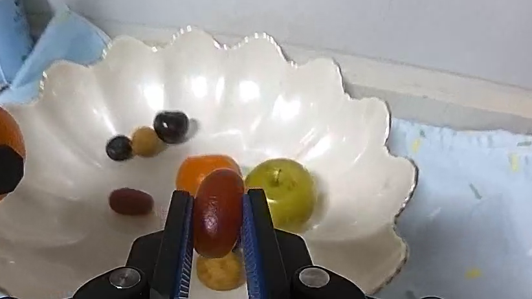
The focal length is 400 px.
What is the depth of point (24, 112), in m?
0.280
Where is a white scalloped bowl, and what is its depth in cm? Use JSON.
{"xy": [55, 233], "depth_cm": 24.4}
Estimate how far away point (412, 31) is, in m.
0.302
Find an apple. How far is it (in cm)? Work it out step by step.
Location: (288, 186)
Endpoints: (264, 161), (308, 221)
Span in the image = sqrt((308 - 264)**2 + (221 - 161)**2) = 74 px
Real span ~ 4.6 cm
Distance = focal length * real span / span in the image = 400 * 4.6 / 74 = 24.9 cm
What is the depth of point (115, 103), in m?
0.333
